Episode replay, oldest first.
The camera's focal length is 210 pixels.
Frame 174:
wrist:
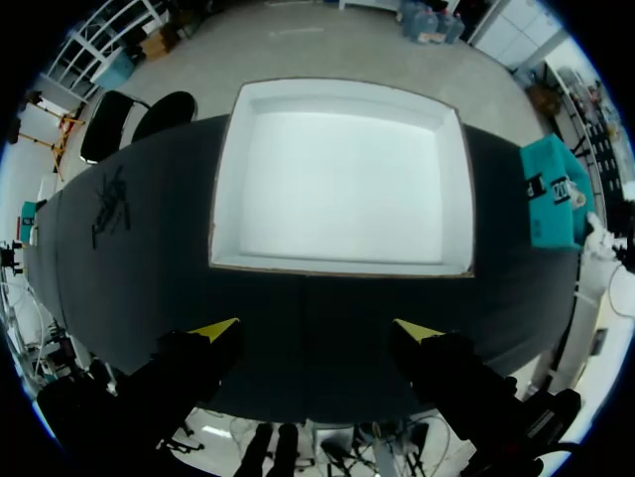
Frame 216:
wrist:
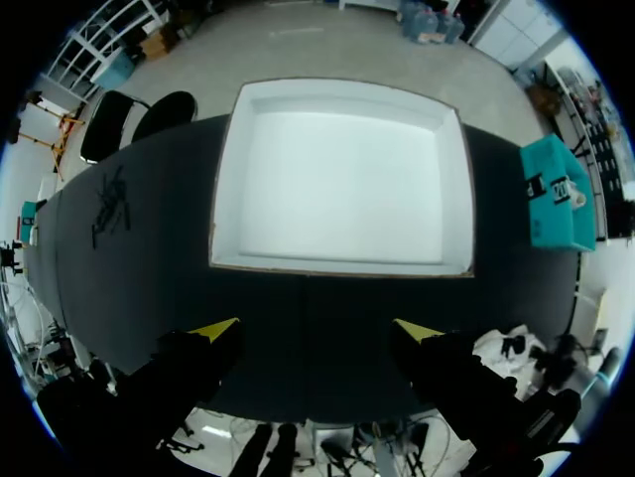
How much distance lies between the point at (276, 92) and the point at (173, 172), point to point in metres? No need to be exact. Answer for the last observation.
0.27

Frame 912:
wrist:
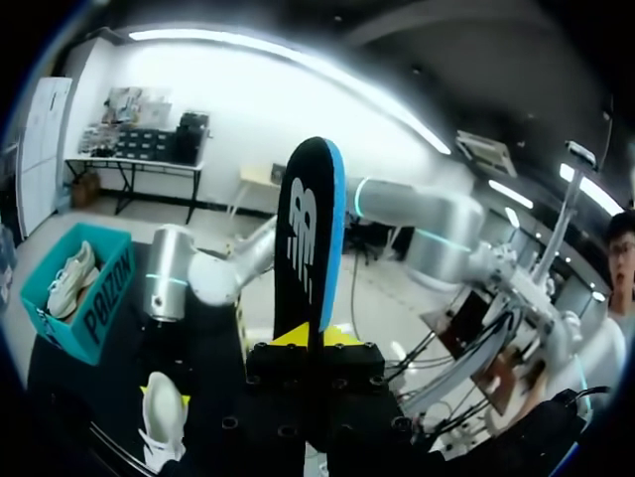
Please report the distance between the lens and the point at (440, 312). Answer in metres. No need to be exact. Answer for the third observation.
1.08

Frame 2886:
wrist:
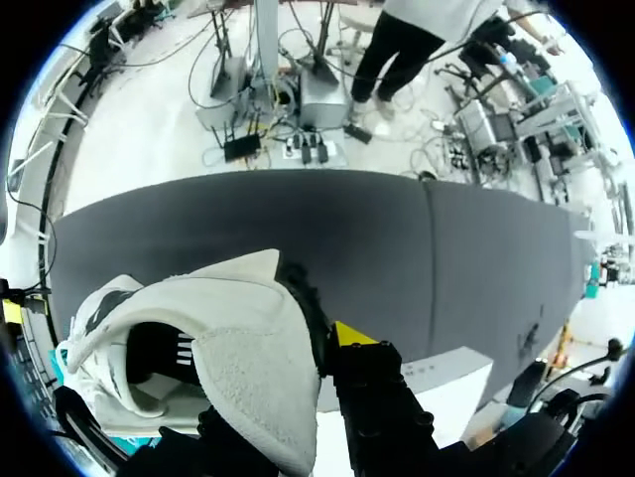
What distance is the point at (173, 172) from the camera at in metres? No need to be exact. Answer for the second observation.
0.35

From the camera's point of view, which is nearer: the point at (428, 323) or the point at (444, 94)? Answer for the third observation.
point at (428, 323)

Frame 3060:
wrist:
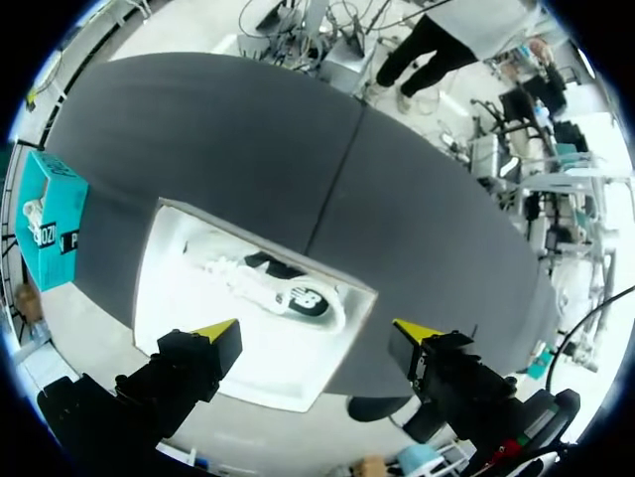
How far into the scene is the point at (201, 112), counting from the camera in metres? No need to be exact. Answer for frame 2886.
0.75

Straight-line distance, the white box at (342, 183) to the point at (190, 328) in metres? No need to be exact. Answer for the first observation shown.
0.41

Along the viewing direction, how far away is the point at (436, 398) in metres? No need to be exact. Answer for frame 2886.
0.26

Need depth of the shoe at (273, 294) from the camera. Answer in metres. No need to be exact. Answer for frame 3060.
0.30

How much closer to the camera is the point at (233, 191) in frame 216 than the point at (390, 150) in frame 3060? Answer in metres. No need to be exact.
0.11

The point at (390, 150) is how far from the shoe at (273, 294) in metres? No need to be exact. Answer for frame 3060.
0.38

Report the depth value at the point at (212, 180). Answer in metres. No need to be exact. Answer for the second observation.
0.35

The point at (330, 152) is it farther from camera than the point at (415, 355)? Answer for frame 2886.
Yes.

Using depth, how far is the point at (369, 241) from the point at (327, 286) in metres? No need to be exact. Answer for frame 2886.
0.11

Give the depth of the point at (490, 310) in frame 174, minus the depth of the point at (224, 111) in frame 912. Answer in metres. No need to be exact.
-1.80

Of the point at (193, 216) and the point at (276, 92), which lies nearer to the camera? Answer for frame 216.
point at (276, 92)

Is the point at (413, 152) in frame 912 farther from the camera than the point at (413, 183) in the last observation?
Yes.

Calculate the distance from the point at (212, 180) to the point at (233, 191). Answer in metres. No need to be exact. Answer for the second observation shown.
0.09

